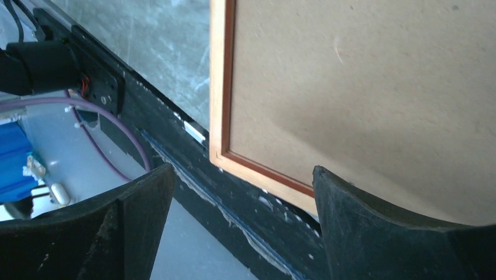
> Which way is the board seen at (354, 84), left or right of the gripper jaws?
right
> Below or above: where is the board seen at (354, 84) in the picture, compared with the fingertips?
above
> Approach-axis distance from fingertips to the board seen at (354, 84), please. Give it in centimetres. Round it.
4
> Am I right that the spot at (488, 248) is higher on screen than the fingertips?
no
